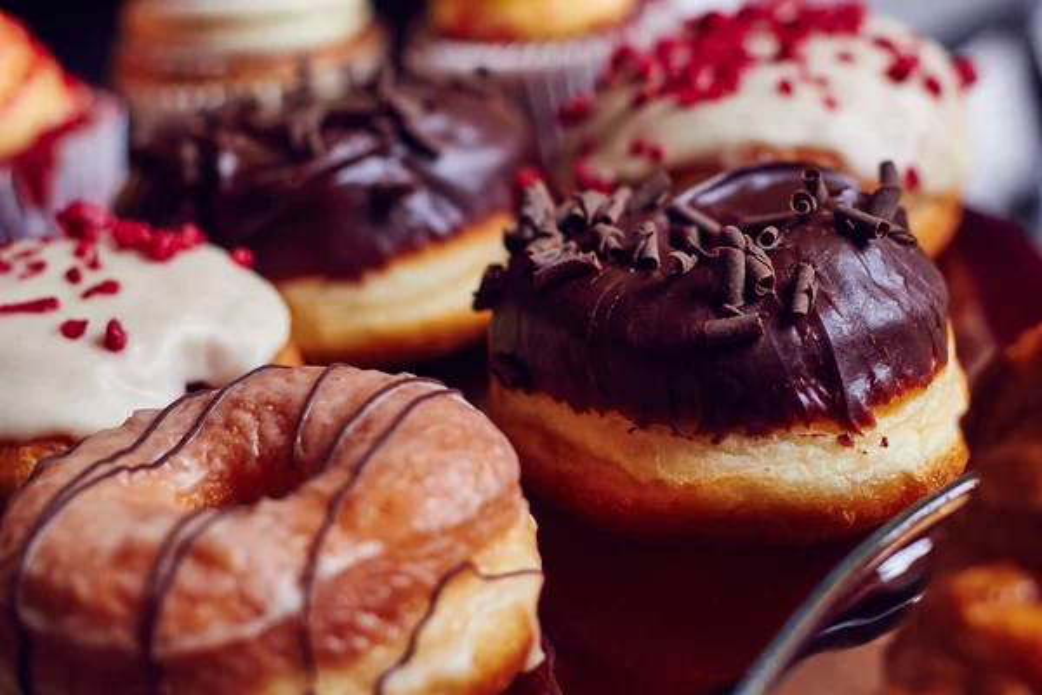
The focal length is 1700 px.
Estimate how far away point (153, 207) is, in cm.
39.9
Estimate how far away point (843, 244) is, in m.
0.311
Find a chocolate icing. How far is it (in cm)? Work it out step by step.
Pixel: (714, 337)
Opposite edges: (492, 327), (947, 296)
Apparent size = √((947 − 492)² + (327 − 296)²) = 456 px
Physical size ≈ 8.3 cm
Distance from the camera = focal length × physical size ÷ apparent size = 1700 × 8.3 ÷ 456 = 30.9 cm
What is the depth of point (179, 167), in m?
0.396
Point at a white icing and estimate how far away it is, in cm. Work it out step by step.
Pixel: (804, 112)
Opposite edges: (572, 132), (964, 101)
Apparent size = √((964 − 572)² + (132 − 101)²) = 393 px
Physical size ≈ 9.2 cm
Distance from the camera = focal length × physical size ÷ apparent size = 1700 × 9.2 ÷ 393 = 39.8 cm
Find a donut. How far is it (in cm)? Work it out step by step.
Pixel: (726, 355)
Opposite edges: (490, 334), (962, 379)
Apparent size = √((962 − 490)² + (379 − 334)²) = 474 px
Physical size ≈ 8.7 cm
Distance from the camera = focal length × physical size ÷ apparent size = 1700 × 8.7 ÷ 474 = 31.2 cm
